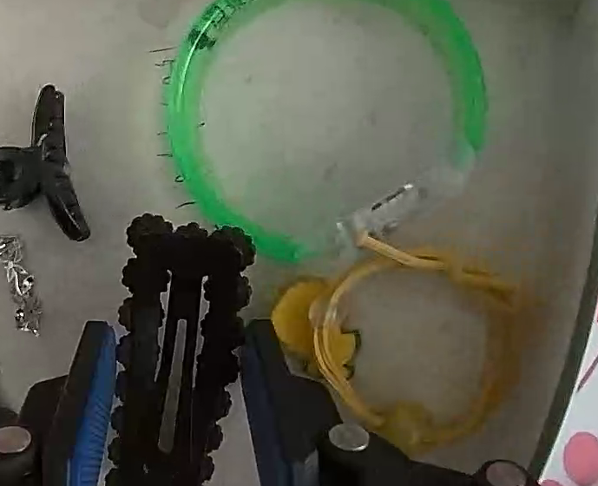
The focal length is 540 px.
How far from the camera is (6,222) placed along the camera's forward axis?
144mm

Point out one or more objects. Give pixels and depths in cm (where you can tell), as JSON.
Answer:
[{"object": "green bangle", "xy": [327, 108]}, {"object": "yellow bracelet", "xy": [405, 351]}, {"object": "black snap clip", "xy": [180, 377], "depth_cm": 12.3}]

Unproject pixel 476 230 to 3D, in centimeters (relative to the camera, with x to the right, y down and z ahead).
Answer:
(4.2, -0.2, 12.0)

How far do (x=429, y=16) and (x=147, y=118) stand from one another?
0.078m

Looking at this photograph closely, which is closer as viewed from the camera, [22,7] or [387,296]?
[387,296]

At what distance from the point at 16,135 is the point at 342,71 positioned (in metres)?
0.100

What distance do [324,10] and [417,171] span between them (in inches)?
1.84

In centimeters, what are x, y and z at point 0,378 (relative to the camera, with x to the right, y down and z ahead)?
(-9.1, 4.5, 14.5)

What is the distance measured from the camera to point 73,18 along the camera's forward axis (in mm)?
142

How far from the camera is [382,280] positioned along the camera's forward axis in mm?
125

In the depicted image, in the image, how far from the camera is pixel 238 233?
0.395ft

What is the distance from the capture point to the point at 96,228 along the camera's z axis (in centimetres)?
13.8

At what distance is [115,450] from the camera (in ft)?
0.395

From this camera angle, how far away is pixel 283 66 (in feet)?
0.426

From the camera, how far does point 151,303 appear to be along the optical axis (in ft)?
0.392

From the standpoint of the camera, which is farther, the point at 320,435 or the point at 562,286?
the point at 562,286

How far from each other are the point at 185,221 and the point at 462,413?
0.277 feet

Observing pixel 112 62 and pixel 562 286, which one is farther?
pixel 112 62
